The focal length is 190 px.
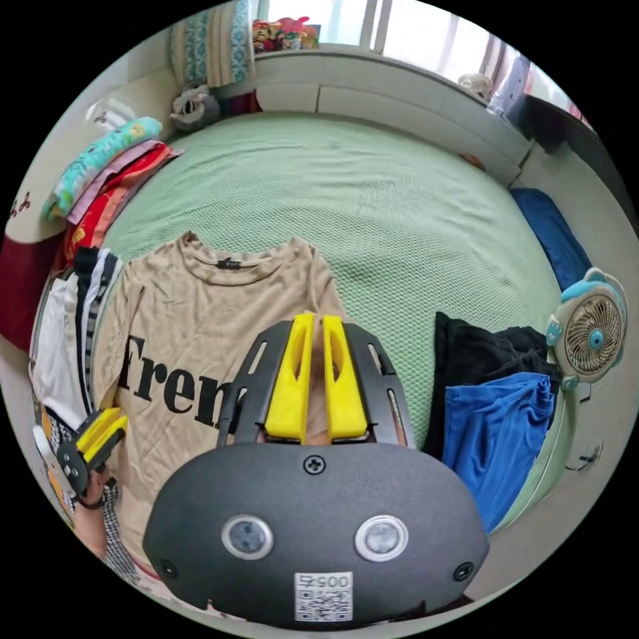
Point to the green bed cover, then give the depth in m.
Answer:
[372,193], 0.415 m

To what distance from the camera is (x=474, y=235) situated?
0.40 meters

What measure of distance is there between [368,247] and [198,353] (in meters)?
0.35

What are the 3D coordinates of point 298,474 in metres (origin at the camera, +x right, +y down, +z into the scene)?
(-0.007, 0.042, 0.042)

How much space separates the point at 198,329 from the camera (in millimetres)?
264

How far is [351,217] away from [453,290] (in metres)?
0.26

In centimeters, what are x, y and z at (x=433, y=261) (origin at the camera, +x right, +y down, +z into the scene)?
(22.8, -12.6, 33.1)

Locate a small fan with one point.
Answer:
(589, 333)

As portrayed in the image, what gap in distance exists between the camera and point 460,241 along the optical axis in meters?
0.38

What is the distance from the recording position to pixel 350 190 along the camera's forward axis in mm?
409

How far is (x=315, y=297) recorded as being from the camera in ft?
0.95

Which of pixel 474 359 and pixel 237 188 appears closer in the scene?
pixel 474 359

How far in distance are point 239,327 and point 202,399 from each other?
0.417ft

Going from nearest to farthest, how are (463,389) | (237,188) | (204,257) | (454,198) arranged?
(463,389), (204,257), (237,188), (454,198)

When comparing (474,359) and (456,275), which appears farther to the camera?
(456,275)

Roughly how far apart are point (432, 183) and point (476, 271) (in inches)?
16.02

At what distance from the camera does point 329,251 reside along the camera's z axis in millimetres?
318

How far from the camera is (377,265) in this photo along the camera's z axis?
0.32m

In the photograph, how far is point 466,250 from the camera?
36.3cm
